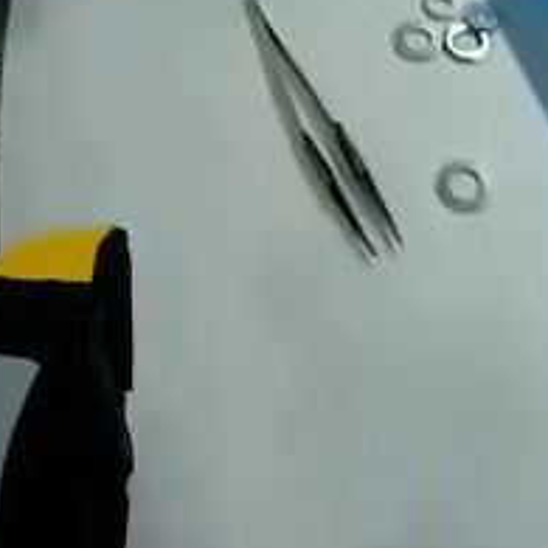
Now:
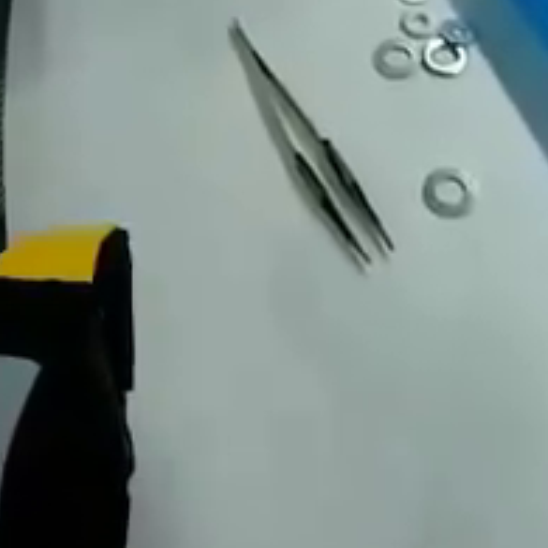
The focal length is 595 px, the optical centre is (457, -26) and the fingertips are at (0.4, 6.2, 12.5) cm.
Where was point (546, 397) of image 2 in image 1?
out of view
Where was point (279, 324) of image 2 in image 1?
[279, 314]
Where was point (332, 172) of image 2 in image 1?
[342, 158]
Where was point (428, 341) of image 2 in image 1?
[432, 340]
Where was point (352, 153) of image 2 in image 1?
[364, 138]
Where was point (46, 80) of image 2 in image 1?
[45, 40]
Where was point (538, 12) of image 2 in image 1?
out of view
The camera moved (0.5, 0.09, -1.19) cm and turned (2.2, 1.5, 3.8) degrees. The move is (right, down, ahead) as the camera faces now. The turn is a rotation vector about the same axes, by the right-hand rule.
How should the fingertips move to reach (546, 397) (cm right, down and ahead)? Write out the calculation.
Same point in image 1: out of view, so can't triangulate
Estimated depth: about 15.2 cm
Right of the camera: about 2.8 cm
Down from the camera: about 13.4 cm
Offset = (right, down, depth) - fingertips = (2.8, 13.4, 15.2) - (0.4, 6.2, 12.5) = (2.4, 7.2, 2.7) cm
Would the fingertips close on that exact spot? no
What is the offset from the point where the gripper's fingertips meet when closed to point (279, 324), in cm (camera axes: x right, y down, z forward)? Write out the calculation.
Same point in image 1: (279, 314)
Lens distortion: too large to triangulate
Estimated depth: about 16.3 cm
Right of the camera: about -5.8 cm
Down from the camera: about 11.4 cm
Offset = (right, down, depth) - fingertips = (-5.8, 11.4, 16.3) - (0.4, 6.2, 12.5) = (-6.2, 5.2, 3.8) cm
Would the fingertips close on that exact spot? no
